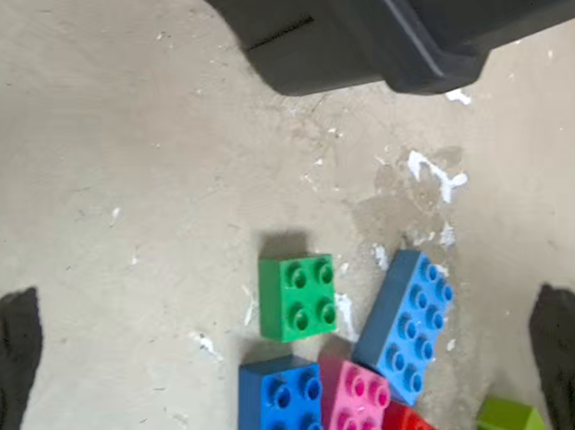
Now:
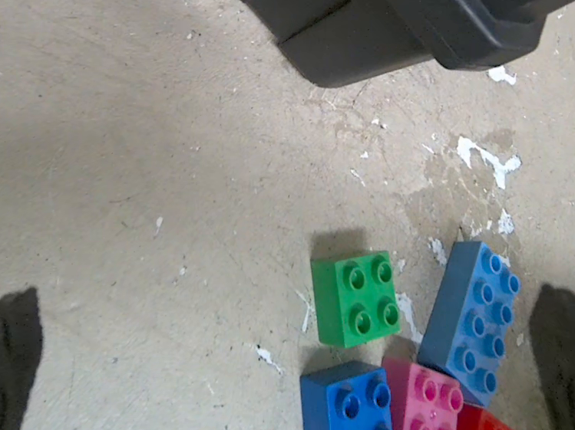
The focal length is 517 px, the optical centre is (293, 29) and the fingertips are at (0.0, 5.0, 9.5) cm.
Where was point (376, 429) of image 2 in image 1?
[305, 419]
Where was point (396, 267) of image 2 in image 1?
[339, 270]
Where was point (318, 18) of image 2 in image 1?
[284, 31]
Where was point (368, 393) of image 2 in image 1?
[301, 385]
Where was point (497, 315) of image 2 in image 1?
[429, 321]
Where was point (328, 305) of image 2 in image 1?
[271, 301]
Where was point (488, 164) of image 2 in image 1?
[436, 178]
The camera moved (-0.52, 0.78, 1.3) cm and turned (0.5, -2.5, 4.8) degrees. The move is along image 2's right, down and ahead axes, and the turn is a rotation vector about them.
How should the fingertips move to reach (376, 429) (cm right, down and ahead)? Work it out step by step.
In image 1: (305, 419)
Lens distortion: small, but non-square pixels can throw off triangulation
Estimated depth: about 20.8 cm
Right of the camera: about 3.4 cm
Down from the camera: about 15.1 cm
Offset = (right, down, depth) - fingertips = (3.4, 15.1, 20.8) - (0.0, 5.0, 9.5) = (3.4, 10.1, 11.3) cm
Between the fingers? no
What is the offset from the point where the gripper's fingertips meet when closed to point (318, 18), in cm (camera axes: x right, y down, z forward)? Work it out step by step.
In image 1: (284, 31)
Lens distortion: small
With the camera's turn undone = (284, 31) rotated by (-0.5, 2.5, -4.8) degrees = (307, 35)
Parallax in y = 35 - 18 = 17 px
Pixels from centre = 35 - 29 = 6 px
Depth = (focal length * move down - pixels from centre * move ahead) / parallax = (517 * 0.78 - 6 * 1.3) / 17 = (403.26 - 7.8) / 17 = 395.46 / 17 = 23.3 cm
Right of the camera = (x - centre x) * depth / focal length = (318 - 293) * 23.3 / 517 = 1.1 cm
Down from the camera = (y - centre y) * depth / focal length = (18 - 29) * 23.3 / 517 = -0.5 cm
Offset = (right, down, depth) - fingertips = (1.1, -0.5, 23.3) - (0.0, 5.0, 9.5) = (1.1, -5.5, 13.8) cm
Between the fingers? no
